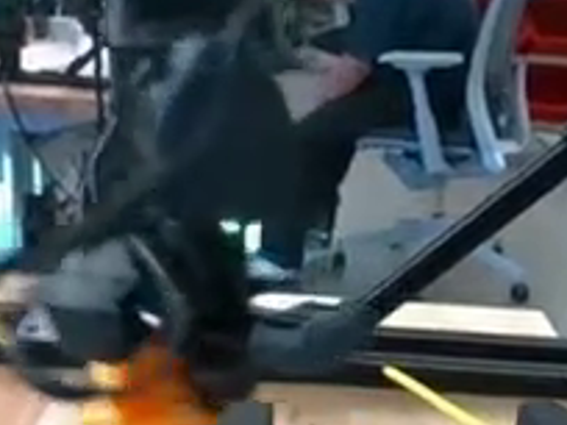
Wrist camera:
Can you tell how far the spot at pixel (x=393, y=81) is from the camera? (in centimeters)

286.4 cm.

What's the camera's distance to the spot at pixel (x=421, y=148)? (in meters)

2.860 m.

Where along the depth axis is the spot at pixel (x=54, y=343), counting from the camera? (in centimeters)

41.2 cm.

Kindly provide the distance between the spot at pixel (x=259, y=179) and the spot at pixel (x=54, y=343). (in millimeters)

125 mm.

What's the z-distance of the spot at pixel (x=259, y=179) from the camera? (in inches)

14.8 in.

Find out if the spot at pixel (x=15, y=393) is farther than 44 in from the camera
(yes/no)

No.

